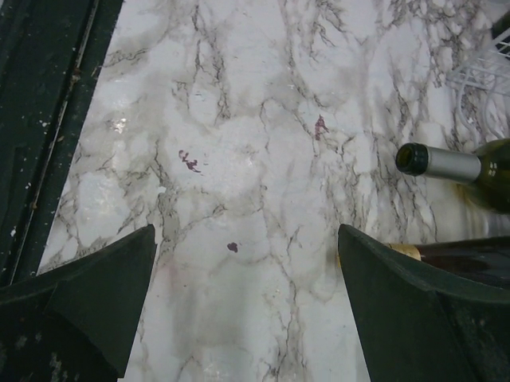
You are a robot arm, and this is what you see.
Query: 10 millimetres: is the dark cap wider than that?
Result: yes
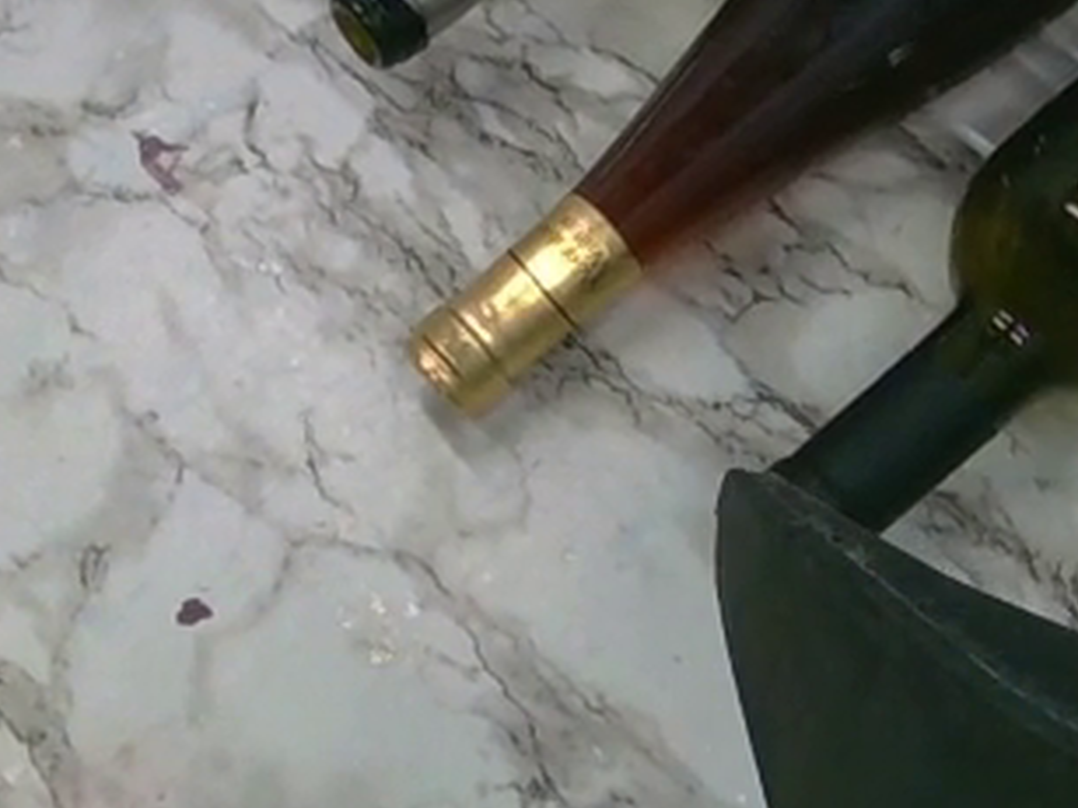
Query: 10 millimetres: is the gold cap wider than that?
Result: yes
